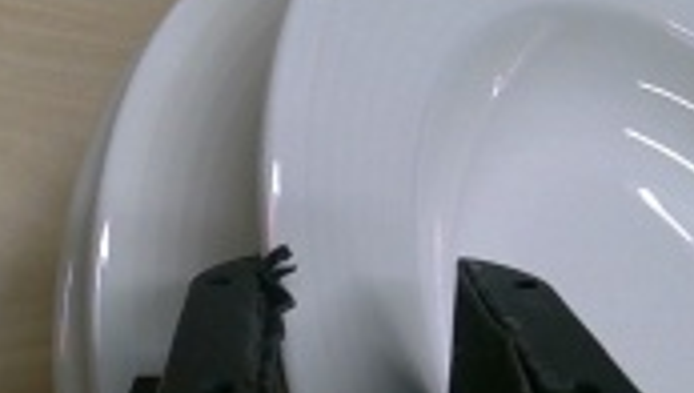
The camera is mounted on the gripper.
Question: How far does the camera sit from point (515, 34)?
Answer: 0.174 m.

Question: How far does the camera sit from point (643, 126)?
Answer: 0.205 m.

Question: How far does the camera sit from point (499, 130)?
Answer: 0.180 m.

Question: How far does the camera sit from point (475, 306)?
Answer: 0.092 m.

Question: How far does the camera sit from point (78, 334)?
Answer: 0.094 m.

Question: How far does the camera sit from point (547, 202)?
Answer: 0.186 m.

Question: Looking at this photo, what's the depth of point (26, 34)?
Answer: 0.174 m.

Question: Compute the norm of the vector from point (475, 306) to point (547, 202).
Answer: 0.098 m.

